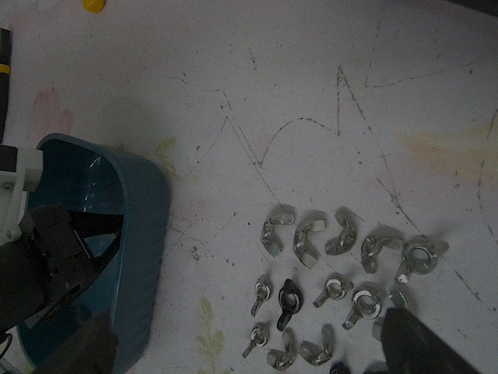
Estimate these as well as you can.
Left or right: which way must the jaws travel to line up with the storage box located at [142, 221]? left
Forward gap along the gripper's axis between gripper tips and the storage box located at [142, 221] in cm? 15.0
